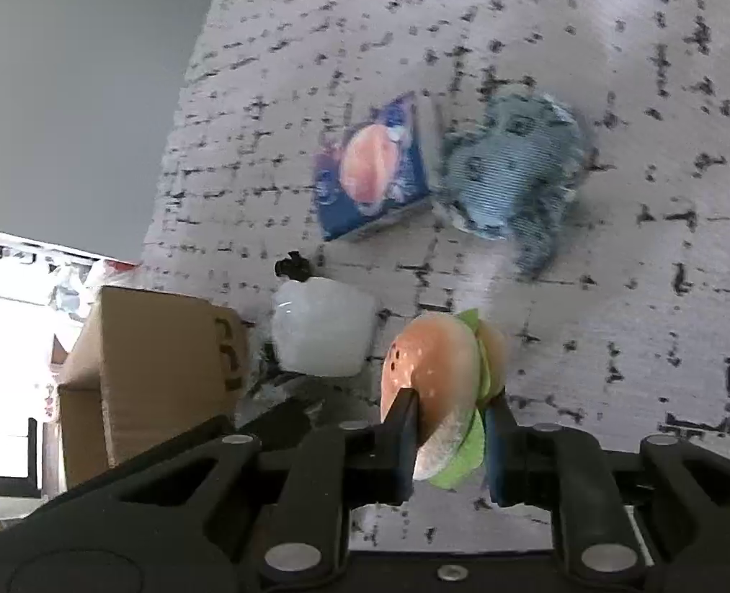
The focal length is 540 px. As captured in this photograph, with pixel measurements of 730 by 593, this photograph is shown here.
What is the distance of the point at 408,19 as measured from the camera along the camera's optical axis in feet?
0.882

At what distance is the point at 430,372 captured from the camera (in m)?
0.137

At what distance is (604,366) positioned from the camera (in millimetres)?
159

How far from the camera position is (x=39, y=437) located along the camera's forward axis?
2.648 m

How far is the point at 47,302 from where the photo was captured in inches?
59.07

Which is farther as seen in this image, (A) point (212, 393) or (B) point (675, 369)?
(A) point (212, 393)

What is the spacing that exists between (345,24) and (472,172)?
0.170 m

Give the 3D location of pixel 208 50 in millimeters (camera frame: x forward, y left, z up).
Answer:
(445, 151, 222)

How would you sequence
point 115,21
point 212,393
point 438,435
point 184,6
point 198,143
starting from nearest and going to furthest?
point 438,435 < point 212,393 < point 198,143 < point 115,21 < point 184,6

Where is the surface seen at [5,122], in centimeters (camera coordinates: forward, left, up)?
(105.2, 90.2, 40.0)

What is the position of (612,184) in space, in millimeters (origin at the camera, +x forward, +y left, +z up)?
(170, -85, 39)

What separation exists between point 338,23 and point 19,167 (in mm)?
1168

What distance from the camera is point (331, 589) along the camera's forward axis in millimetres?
54

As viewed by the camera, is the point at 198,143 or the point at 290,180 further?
the point at 198,143

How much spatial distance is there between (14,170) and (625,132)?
136.1 centimetres

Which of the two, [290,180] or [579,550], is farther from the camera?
[290,180]

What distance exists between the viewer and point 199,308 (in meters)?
0.321

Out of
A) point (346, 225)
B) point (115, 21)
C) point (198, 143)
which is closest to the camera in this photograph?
point (346, 225)

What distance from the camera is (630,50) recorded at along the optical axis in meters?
0.170

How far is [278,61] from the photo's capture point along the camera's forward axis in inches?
14.02

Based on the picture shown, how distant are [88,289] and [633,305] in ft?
4.699

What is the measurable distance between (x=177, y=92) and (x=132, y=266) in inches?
19.27
